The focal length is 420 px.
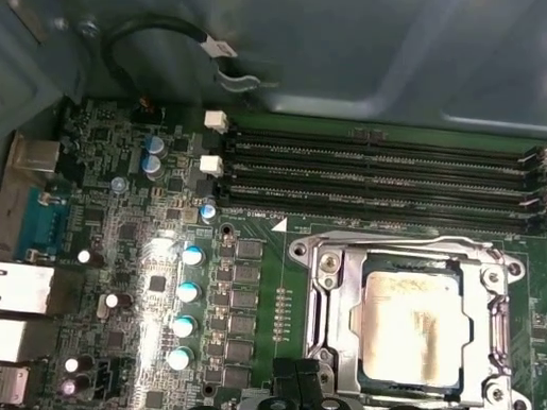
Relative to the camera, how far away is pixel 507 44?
140 mm

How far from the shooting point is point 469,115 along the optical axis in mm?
188

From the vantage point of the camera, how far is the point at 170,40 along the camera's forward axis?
152 millimetres

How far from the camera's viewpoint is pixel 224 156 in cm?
17.9

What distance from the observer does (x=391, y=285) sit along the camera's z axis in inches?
6.79

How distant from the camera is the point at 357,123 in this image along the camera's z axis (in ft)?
0.643

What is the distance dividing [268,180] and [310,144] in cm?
2.5

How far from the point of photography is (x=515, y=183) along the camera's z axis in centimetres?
19.0

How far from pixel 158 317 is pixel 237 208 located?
5.6 centimetres

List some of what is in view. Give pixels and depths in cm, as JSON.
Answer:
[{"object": "cpu cover", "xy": [482, 306], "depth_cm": 17.2}]

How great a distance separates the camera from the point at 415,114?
0.190 metres

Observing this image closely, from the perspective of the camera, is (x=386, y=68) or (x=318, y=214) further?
(x=318, y=214)

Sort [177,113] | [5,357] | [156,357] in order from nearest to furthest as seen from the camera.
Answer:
[5,357] < [156,357] < [177,113]

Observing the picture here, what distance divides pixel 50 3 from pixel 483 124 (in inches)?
7.01

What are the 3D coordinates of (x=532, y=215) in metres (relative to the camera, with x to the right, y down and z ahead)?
(0.113, 0.004, 0.184)

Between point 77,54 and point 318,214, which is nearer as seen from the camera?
point 77,54

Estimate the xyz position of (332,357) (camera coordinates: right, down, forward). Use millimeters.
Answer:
(24, 61, 168)

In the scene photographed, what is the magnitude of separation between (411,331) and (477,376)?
3.1 cm
